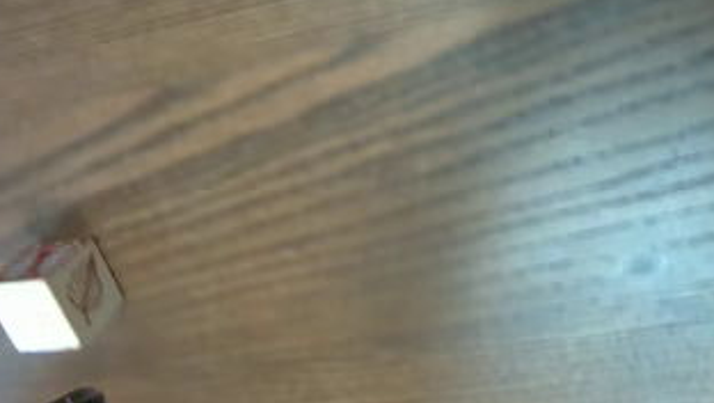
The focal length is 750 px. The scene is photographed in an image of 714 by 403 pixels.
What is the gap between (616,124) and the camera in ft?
0.691

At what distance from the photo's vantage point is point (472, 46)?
214mm

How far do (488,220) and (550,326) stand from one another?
0.152ft

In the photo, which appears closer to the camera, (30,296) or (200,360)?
(30,296)

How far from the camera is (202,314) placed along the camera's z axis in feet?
1.018

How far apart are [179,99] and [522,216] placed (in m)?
0.122

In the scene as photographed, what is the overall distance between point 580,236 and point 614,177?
0.025m

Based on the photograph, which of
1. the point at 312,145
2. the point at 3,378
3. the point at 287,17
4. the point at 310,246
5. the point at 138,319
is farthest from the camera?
the point at 3,378

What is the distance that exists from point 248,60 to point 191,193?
6.1cm

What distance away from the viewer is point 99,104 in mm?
273

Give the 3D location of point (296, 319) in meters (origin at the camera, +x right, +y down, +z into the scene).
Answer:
(-0.022, 0.045, 0.295)

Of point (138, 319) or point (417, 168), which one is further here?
point (138, 319)

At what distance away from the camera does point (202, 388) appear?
33.4 cm

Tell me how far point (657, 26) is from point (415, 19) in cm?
7.0

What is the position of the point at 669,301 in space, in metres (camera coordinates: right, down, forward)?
(0.103, 0.033, 0.235)

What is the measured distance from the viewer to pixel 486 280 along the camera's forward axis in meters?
0.255

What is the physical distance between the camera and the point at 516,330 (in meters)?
0.262

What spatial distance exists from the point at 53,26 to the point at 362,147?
11.2 centimetres

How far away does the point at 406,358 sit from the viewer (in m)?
0.286

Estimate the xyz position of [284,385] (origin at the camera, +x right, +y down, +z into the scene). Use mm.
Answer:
(-28, 75, 316)

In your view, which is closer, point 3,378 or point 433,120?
point 433,120

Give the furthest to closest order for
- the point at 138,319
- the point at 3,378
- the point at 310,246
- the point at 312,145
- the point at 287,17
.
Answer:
the point at 3,378
the point at 138,319
the point at 310,246
the point at 312,145
the point at 287,17

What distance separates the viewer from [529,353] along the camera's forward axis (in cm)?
26.6
